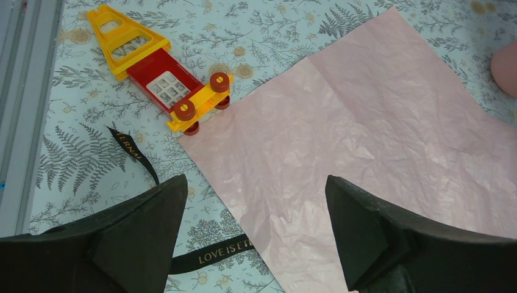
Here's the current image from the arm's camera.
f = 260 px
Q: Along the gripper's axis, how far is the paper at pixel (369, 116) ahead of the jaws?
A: ~10.3 in
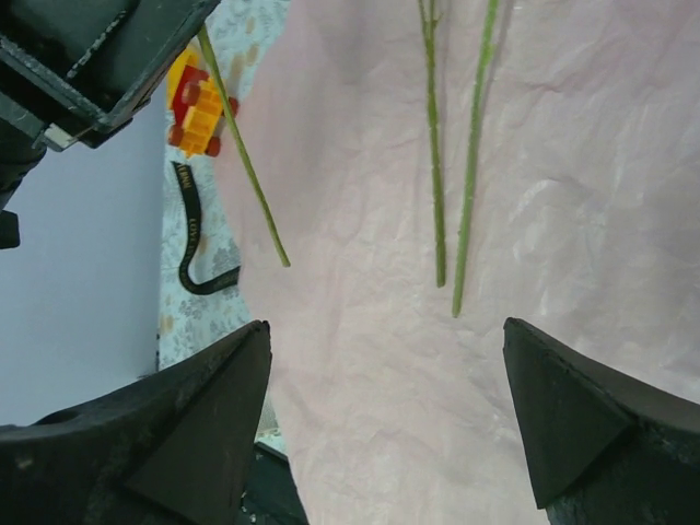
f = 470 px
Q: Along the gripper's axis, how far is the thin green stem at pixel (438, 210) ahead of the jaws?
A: ~7.2 in
